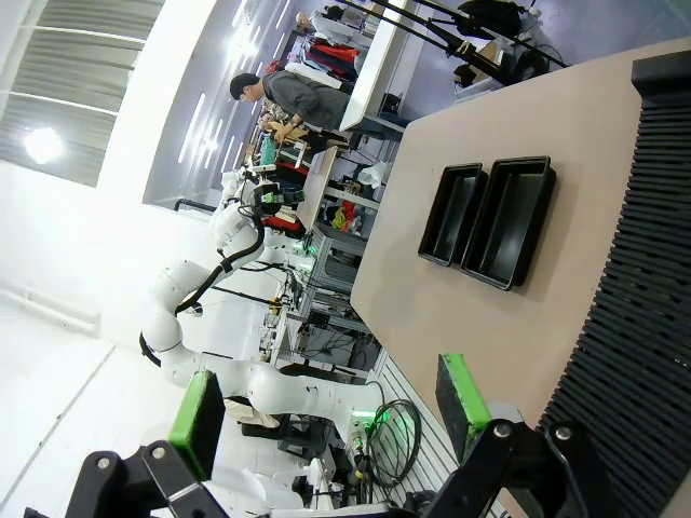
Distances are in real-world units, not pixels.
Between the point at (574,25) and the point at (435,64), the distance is 6.2 feet.
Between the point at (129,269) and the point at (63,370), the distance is 4.2 feet.
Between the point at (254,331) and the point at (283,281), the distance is 2.2 feet.
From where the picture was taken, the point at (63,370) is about 9.6 feet away.
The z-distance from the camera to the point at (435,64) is 10.5 feet.
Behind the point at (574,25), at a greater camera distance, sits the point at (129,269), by 7.2 feet.
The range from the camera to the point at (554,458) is 0.3 feet.
